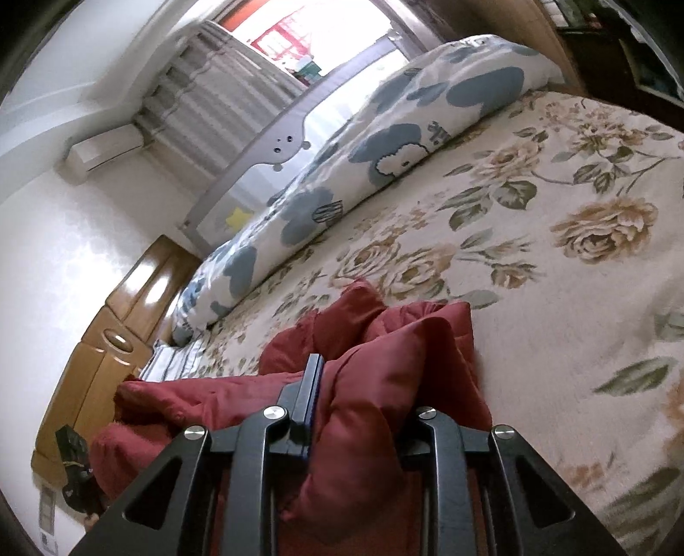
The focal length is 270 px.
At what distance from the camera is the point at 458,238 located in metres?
0.404

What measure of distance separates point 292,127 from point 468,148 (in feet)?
3.445

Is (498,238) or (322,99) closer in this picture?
(498,238)

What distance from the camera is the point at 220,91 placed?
1571mm

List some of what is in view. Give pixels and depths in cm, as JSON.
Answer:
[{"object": "bedspread", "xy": [536, 278], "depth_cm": 26.0}]

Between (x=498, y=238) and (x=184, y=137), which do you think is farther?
(x=184, y=137)

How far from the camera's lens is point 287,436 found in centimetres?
7.4

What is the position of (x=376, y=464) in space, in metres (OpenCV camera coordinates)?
(0.011, 0.059, 0.069)

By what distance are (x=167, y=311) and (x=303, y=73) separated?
1.946 meters

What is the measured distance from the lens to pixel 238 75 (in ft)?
4.980

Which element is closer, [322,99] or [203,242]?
[322,99]

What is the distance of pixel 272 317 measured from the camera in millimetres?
720

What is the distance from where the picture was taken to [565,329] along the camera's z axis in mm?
196

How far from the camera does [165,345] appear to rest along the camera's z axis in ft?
3.855

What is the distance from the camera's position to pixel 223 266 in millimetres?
1054

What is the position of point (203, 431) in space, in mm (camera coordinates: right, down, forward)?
(-46, 50, 68)

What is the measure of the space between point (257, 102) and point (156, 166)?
3.811ft

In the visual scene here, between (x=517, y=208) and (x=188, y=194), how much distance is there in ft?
8.204
